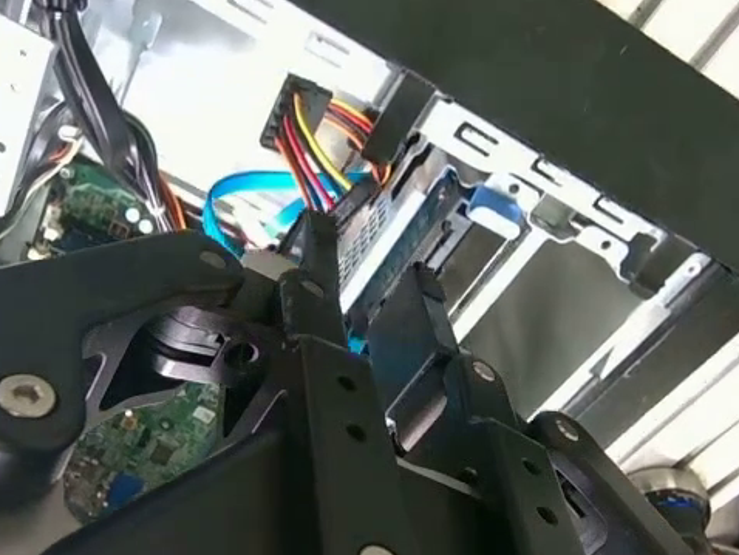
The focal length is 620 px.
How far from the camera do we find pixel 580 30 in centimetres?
15.4

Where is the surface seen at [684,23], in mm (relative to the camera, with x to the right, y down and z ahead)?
(155, -125, 319)

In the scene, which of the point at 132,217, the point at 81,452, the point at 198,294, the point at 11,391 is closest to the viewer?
the point at 11,391

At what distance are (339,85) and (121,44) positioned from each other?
0.147 meters

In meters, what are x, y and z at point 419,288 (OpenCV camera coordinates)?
(0.012, 0.003, 0.146)

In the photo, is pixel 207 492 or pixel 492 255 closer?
pixel 207 492

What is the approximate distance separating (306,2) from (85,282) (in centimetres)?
9.6

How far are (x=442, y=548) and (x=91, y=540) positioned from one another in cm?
4.4

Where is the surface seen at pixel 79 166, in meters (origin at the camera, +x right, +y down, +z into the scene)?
(-0.162, -0.062, 0.333)

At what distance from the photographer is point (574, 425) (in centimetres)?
12.4

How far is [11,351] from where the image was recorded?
2.69 inches

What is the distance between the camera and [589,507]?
0.349ft

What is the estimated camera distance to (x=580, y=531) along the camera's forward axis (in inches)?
4.16

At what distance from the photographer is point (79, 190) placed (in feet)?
1.111

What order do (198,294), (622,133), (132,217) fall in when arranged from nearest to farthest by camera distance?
(198,294) < (622,133) < (132,217)

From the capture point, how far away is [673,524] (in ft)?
1.435

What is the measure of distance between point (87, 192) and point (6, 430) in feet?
1.024

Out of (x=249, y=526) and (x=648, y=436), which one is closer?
(x=249, y=526)

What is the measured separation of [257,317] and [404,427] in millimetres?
40

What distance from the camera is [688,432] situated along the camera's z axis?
44.6 cm

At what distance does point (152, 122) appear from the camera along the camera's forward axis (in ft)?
1.111

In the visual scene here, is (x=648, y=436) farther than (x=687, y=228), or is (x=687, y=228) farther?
(x=648, y=436)

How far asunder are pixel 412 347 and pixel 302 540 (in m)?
0.075
